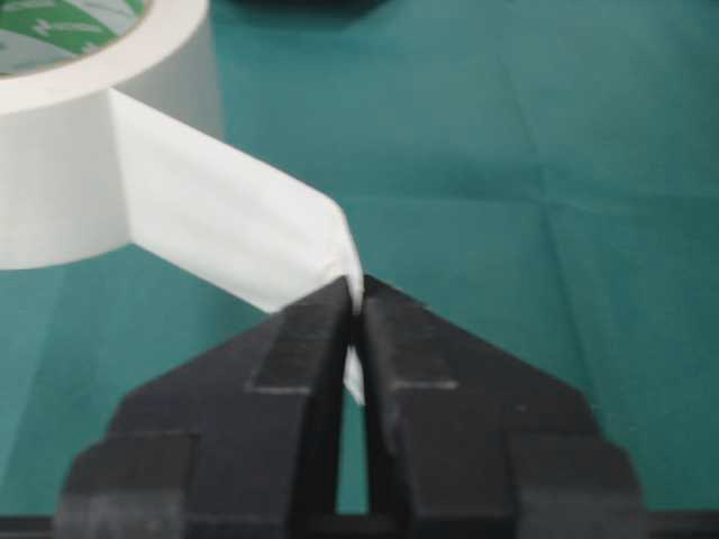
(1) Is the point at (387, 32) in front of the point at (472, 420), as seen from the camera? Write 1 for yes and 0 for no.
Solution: 0
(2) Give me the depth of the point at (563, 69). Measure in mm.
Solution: The depth is 472 millimetres.
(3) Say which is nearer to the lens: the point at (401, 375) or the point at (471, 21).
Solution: That would be the point at (401, 375).
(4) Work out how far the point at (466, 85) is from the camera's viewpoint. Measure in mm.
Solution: Depth: 454 millimetres.
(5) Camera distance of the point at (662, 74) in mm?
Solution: I'd say 474 millimetres.
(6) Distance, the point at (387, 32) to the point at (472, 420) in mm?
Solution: They're about 446 millimetres apart.
